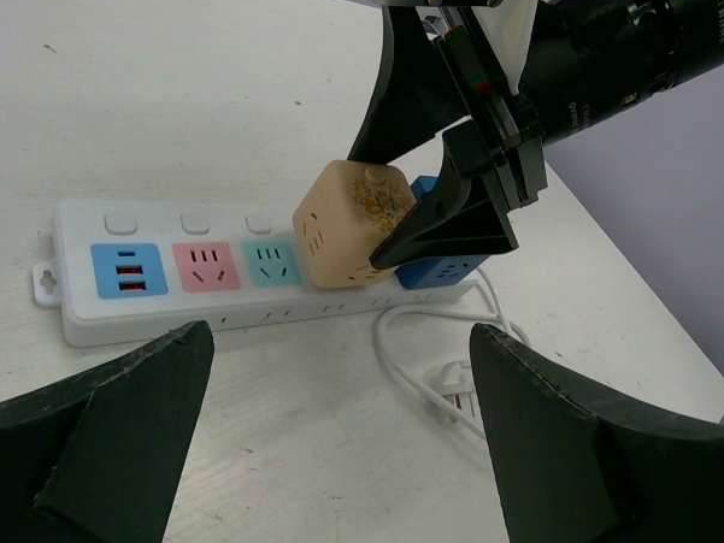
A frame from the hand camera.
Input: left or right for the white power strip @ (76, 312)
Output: Left
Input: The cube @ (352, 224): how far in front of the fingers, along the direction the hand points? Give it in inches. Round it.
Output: Roughly 4 inches
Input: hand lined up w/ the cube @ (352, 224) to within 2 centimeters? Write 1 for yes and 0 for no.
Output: 0
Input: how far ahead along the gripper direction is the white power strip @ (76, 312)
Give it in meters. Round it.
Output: Roughly 0.05 meters
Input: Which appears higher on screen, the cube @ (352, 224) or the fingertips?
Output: The cube @ (352, 224)
